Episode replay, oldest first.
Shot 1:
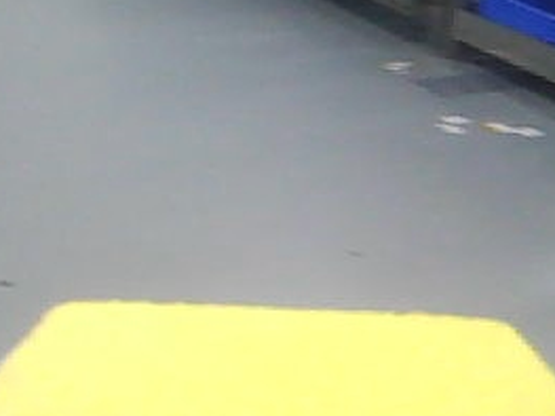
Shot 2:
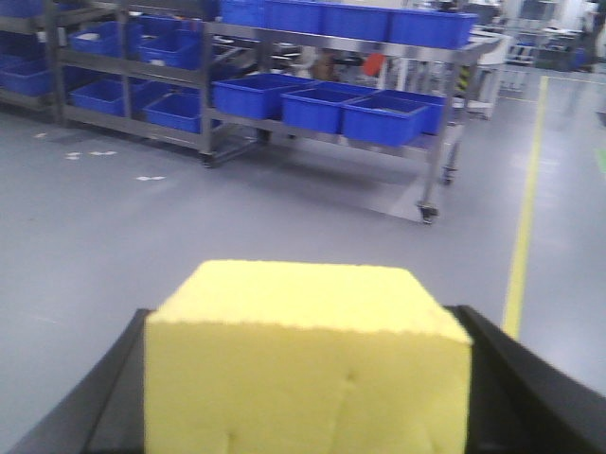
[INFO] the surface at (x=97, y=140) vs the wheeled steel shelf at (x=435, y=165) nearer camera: The wheeled steel shelf at (x=435, y=165).
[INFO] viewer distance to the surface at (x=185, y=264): 194cm.
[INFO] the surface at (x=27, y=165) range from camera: 280cm.
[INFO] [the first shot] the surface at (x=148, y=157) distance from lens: 268cm.
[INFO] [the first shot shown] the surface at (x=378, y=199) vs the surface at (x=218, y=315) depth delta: 245cm.
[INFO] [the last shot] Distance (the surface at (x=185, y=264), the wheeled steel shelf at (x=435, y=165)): 128cm.
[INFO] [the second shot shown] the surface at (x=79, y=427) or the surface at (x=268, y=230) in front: The surface at (x=79, y=427).
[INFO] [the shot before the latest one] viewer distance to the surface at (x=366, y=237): 235cm.
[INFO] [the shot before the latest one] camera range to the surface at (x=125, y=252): 220cm.
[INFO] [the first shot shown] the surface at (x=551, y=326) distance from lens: 205cm.
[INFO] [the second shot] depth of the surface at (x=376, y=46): 223cm.
